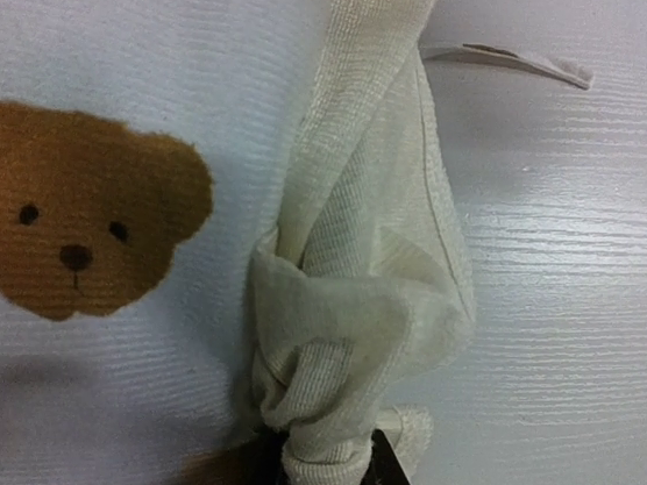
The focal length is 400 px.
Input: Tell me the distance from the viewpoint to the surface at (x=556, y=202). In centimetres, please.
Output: 15.4 centimetres from the camera.
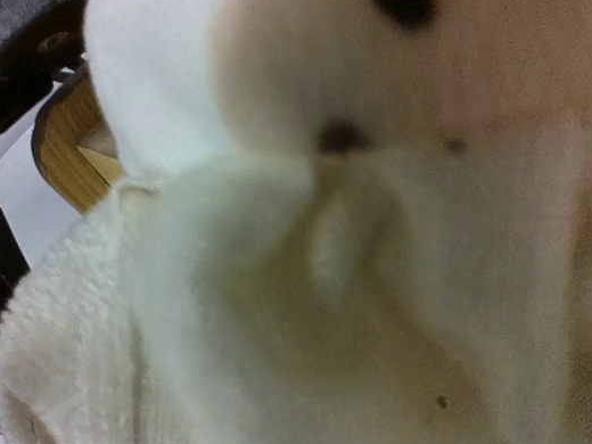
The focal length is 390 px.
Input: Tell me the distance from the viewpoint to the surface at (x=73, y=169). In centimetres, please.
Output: 8.2 centimetres from the camera.
